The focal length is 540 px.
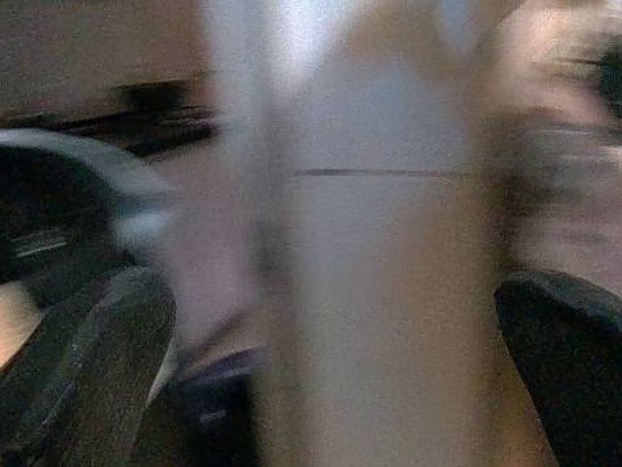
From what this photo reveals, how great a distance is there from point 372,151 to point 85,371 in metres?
0.345

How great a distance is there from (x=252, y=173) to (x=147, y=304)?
339mm

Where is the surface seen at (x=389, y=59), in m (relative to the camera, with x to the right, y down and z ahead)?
(0.053, -0.118, 0.366)

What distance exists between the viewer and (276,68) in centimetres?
39.2

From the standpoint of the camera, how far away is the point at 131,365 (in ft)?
0.276

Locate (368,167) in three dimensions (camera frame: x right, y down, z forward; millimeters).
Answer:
(42, -49, 401)

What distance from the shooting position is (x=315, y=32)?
37.7 cm

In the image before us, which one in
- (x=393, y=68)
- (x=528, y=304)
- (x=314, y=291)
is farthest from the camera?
(x=314, y=291)

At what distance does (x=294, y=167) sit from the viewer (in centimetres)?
41.8

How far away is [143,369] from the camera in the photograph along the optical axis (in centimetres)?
9.0

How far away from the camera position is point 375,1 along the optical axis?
0.356m

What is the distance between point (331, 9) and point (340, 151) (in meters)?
0.099

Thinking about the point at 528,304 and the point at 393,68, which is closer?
the point at 528,304

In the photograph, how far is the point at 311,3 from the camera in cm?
37.0

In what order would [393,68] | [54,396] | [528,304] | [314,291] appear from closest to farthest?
[54,396] < [528,304] < [393,68] < [314,291]

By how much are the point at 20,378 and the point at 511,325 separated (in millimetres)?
81

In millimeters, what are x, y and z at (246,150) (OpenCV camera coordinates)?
(-51, -65, 417)

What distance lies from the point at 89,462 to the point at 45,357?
15 millimetres

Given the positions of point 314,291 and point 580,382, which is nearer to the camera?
point 580,382

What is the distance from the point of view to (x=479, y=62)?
34.5 centimetres

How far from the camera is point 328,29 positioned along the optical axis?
1.225ft

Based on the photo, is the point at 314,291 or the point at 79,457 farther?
the point at 314,291

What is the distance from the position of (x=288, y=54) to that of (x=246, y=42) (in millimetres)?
32
